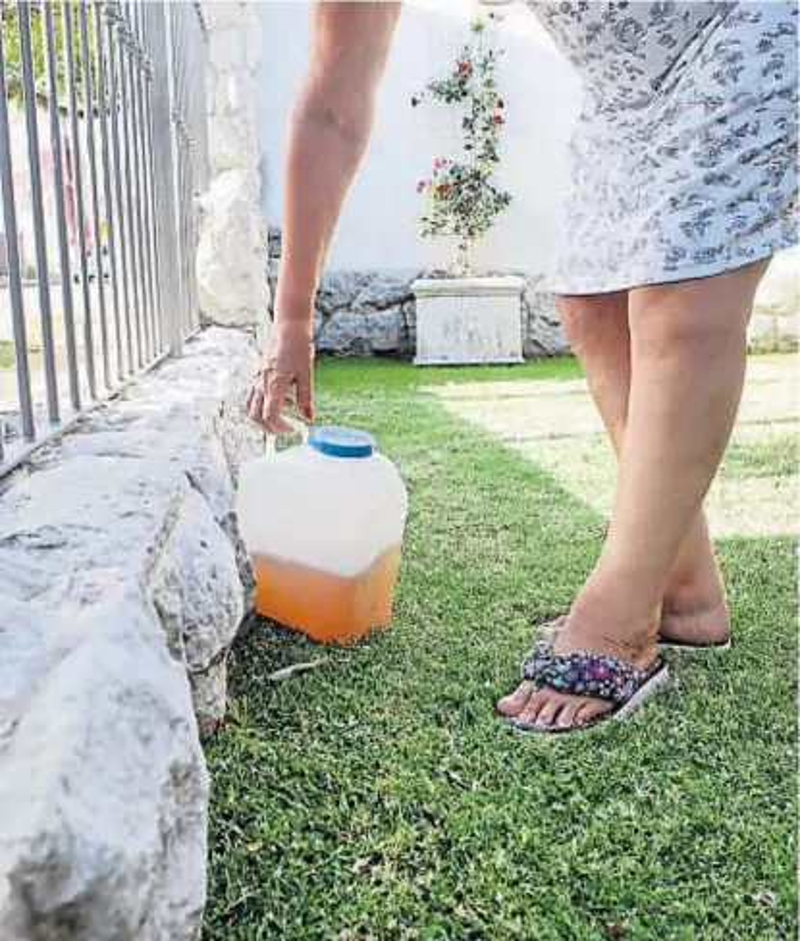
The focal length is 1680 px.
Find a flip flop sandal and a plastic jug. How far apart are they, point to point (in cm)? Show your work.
Flip flop sandal: pixel (664, 643), depth ≈ 209.1 cm
Plastic jug: pixel (324, 533), depth ≈ 215.1 cm
Offset across the image ≈ 44.6 cm
Depth offset = 215.1 − 209.1 = 6.0 cm
Total distance = √(offset across the image² + depth offset²) = √(44.6² + 6.0²) = 45.0 cm
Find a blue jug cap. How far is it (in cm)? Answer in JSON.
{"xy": [342, 442], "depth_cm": 214.6}
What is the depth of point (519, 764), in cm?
177.9
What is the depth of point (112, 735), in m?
1.36
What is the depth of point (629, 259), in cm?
193.6
